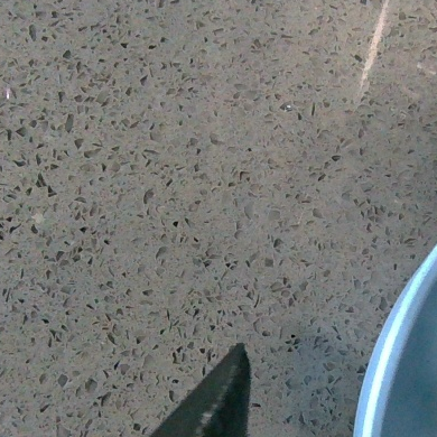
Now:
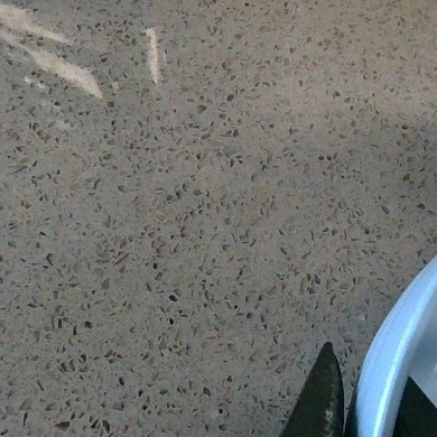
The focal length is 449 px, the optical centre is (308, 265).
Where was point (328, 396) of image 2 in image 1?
on the gripper
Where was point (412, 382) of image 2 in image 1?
on the gripper
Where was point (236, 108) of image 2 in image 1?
out of view
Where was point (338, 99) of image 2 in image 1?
out of view
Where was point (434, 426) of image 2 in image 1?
on the gripper
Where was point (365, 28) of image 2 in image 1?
out of view
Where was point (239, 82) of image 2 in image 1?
out of view
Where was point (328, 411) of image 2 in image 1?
on the gripper
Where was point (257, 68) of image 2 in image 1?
out of view
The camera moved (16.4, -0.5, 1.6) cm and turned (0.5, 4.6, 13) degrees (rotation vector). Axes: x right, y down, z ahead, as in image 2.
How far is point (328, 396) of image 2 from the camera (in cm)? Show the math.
In image 1: it moves with the camera, so can't triangulate
Depth ≈ 7.8 cm
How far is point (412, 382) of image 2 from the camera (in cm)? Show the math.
In image 1: it moves with the camera, so can't triangulate
Depth ≈ 8.4 cm
